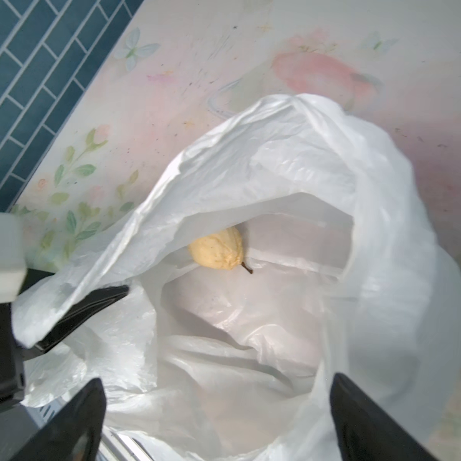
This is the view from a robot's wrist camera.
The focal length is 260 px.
> Quick sanity check: is the plastic bag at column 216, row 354 closer than 300 millimetres to the end effector tips?
yes
